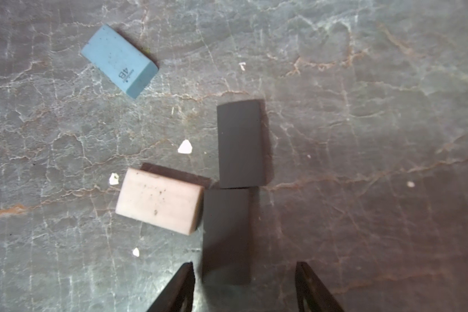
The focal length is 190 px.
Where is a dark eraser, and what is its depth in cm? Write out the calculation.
Pixel: (239, 115)
Endpoints: (237, 101), (242, 187)
Apparent span = √((242 − 237)² + (187 − 101)²) = 86 px
Physical span ≈ 4.4 cm
Depth = focal length × physical span / apparent span = 190 × 4.4 / 86 = 9.7 cm
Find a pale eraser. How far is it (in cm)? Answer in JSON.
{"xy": [158, 200], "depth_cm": 10.3}
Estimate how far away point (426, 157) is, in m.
0.10
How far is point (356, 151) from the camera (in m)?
0.11
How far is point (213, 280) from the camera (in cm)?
9.5
